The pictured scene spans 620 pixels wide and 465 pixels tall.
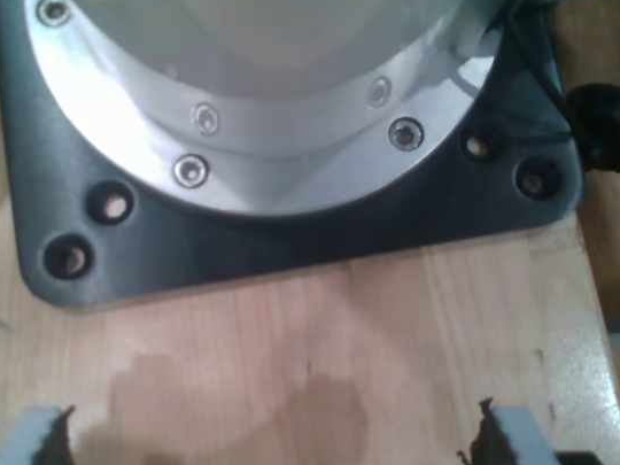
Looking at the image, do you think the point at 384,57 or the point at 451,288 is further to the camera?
the point at 451,288

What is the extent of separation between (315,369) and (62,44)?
4.01 inches

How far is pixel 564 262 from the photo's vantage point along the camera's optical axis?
18.3 centimetres

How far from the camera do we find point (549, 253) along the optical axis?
184 mm

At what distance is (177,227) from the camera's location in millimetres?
176

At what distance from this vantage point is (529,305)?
18.1 cm

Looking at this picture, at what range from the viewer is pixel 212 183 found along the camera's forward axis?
16.8 cm

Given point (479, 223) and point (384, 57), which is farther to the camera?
point (479, 223)

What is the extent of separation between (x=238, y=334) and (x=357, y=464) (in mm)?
44

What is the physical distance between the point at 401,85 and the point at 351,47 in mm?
43

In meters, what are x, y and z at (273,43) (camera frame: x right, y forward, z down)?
(-0.006, 0.115, -0.031)

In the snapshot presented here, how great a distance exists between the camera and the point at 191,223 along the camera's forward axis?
6.94 inches

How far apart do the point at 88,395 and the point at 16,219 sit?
0.048m

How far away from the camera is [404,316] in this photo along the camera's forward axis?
180 millimetres

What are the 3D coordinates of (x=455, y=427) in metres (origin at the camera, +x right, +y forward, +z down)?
(0.036, 0.177, 0.049)

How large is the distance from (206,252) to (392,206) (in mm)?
49

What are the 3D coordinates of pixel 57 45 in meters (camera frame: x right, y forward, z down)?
(-0.062, 0.171, -0.046)

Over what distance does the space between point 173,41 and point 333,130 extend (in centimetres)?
5.4

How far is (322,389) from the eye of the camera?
6.95 inches

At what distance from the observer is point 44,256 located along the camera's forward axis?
17.5 cm
